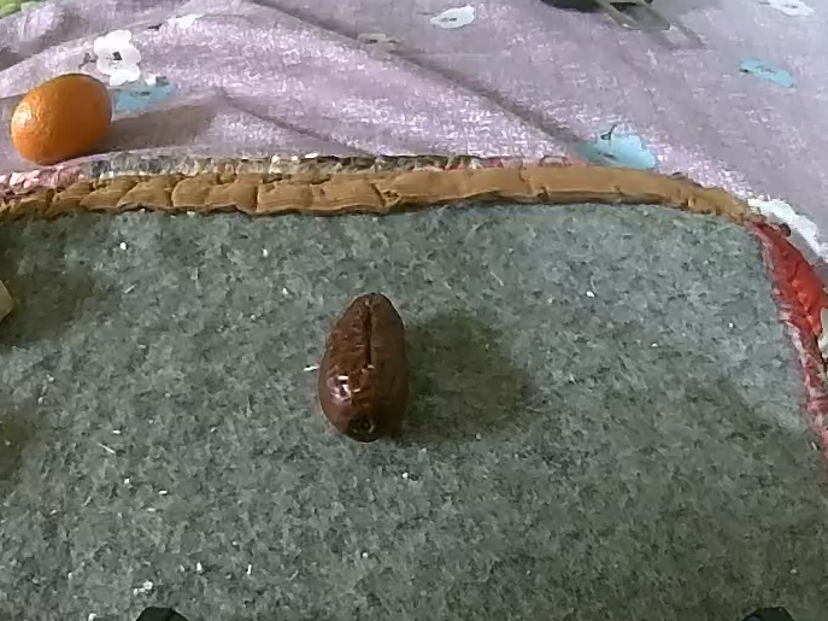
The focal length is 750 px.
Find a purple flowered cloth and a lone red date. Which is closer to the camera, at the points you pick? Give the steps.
Purple flowered cloth: at (809, 72), depth ≈ 24.4 cm
Lone red date: at (365, 362), depth ≈ 13.1 cm
Depths: 13.1 < 24.4
Answer: lone red date
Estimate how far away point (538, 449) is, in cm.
13.6
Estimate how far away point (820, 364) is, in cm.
14.1
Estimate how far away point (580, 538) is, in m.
0.125
